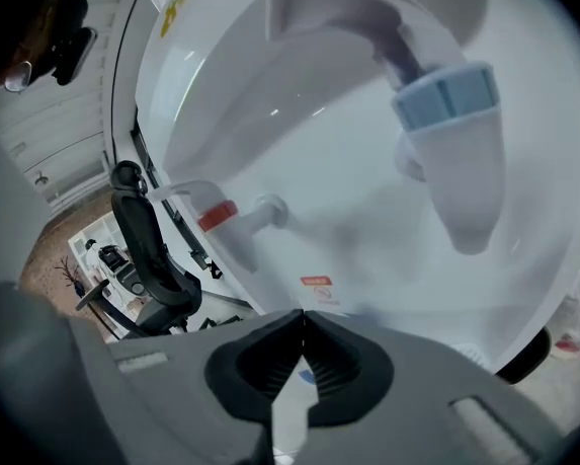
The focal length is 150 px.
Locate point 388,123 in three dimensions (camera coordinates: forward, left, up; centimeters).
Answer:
(5.3, -4.3, 5.0)

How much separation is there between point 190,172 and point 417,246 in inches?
7.10

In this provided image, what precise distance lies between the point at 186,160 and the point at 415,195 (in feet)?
0.535

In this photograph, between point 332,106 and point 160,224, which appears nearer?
point 332,106

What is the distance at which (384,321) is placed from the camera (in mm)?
115

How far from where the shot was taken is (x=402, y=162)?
5.9cm

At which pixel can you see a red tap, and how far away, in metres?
[217,217], 0.080 metres

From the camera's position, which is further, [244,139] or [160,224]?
[160,224]

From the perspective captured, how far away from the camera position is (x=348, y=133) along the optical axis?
65 millimetres

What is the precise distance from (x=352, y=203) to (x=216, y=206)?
77 millimetres

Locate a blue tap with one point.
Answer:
(449, 99)

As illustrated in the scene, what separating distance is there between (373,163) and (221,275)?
3.811ft

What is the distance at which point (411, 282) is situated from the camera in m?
0.084

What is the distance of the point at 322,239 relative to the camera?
0.357 feet

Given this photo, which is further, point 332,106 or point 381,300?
point 381,300

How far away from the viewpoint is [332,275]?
0.398 feet

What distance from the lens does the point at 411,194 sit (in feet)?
0.206

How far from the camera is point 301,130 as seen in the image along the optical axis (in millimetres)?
77

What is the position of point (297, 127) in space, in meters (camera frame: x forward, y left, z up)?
(0.077, -0.003, 0.060)
